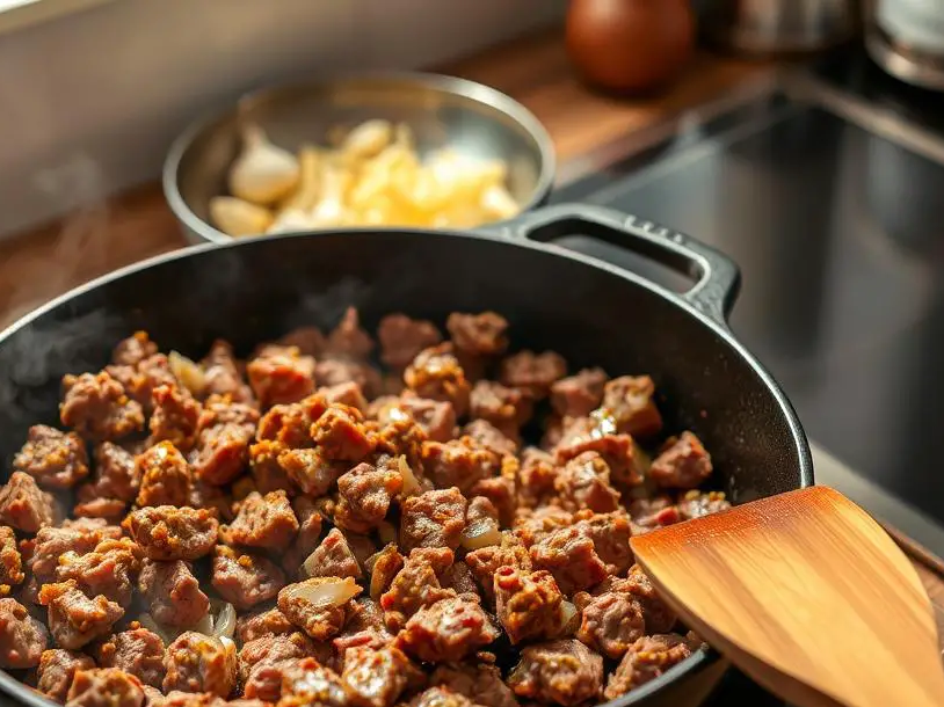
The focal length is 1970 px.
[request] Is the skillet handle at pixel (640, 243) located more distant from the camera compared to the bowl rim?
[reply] Nope.
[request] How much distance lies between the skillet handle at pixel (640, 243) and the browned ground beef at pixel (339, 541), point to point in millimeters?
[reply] 166
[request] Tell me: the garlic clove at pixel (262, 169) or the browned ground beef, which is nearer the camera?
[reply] browned ground beef
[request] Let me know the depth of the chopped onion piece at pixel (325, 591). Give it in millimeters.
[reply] 622
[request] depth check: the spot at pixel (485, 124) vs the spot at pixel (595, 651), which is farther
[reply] spot at pixel (485, 124)
